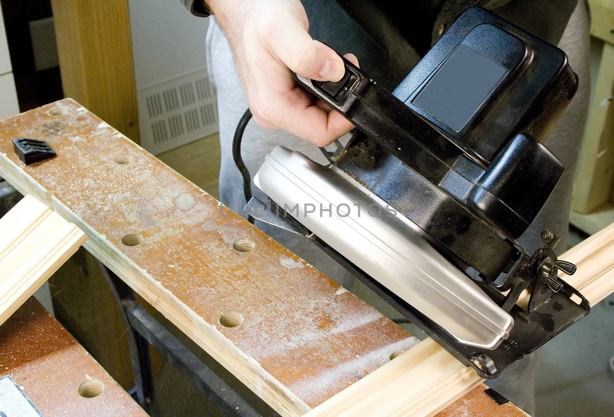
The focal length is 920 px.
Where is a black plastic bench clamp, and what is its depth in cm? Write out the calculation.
Location: (32, 150)
Opposite edges: (13, 146), (55, 155)
Size in pixels = sqrt((55 - 13)**2 + (155 - 146)**2) = 43 px
Actual size ~ 4.3 cm
Distance from the camera = focal length * actual size / size in pixels = 920 * 4.3 / 43 = 92.0 cm
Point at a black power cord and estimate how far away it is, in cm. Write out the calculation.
Location: (241, 158)
Opposite edges: (243, 113), (251, 223)
Size in pixels = sqrt((251 - 243)**2 + (223 - 113)**2) = 110 px
Actual size ~ 11.0 cm
Distance from the camera = focal length * actual size / size in pixels = 920 * 11.0 / 110 = 92.0 cm
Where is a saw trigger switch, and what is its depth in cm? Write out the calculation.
Location: (337, 84)
Opposite edges: (322, 90), (355, 76)
Size in pixels = sqrt((355 - 322)**2 + (90 - 76)**2) = 36 px
Actual size ~ 2.8 cm
Distance from the camera = focal length * actual size / size in pixels = 920 * 2.8 / 36 = 71.6 cm
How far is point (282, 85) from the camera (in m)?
0.753
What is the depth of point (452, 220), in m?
0.722
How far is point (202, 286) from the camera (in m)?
0.796
